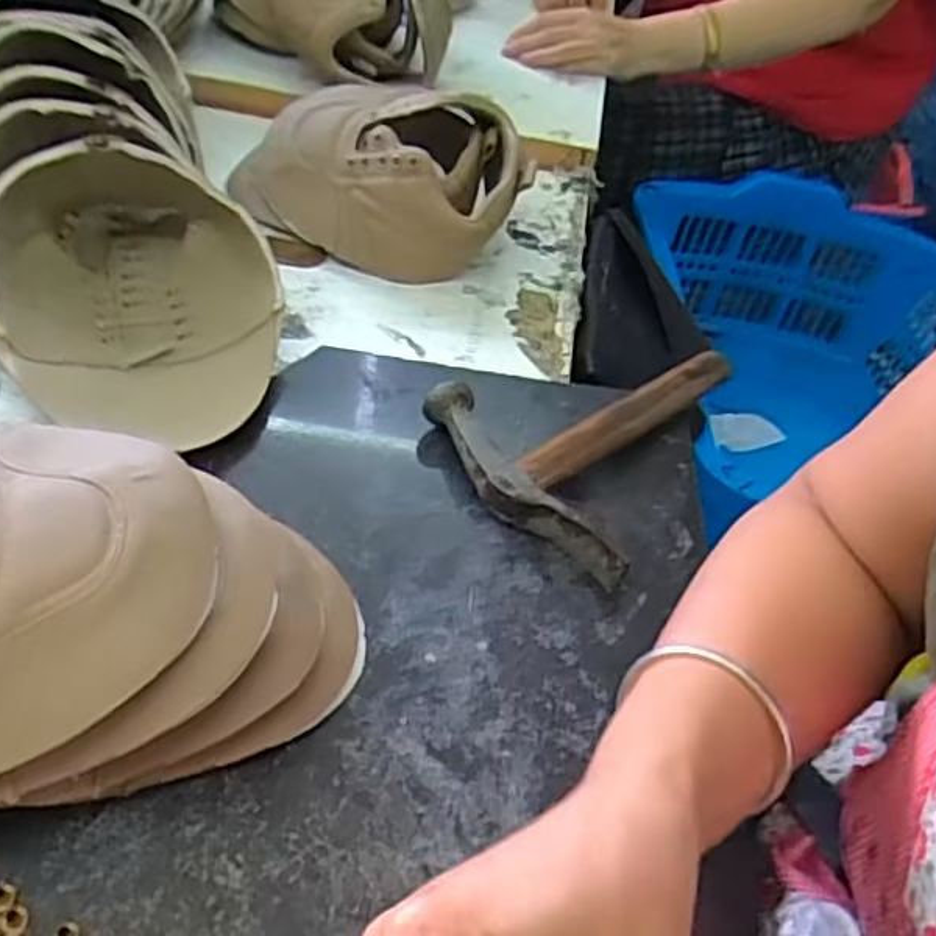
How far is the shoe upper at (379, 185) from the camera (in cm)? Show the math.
Opposite edges: (227, 185), (525, 185)
True size ≈ 22.6 cm
Apparent size = 525 - 227 = 298 px
Focal length ≈ 910 px
Distance = focal length · true size / apparent size = 910 · 22.6 / 298 = 69.0 cm
